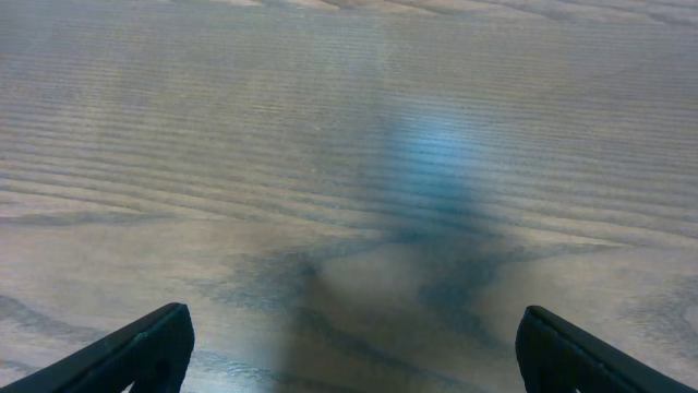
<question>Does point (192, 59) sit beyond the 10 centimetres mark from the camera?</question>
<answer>Yes.</answer>
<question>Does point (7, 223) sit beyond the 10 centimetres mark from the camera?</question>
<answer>Yes.</answer>
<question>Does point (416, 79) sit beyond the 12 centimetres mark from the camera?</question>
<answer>Yes.</answer>
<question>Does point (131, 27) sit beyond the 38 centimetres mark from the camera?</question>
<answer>No.</answer>
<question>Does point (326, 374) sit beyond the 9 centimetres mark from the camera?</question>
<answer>Yes.</answer>
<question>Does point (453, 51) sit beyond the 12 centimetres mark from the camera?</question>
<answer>Yes.</answer>
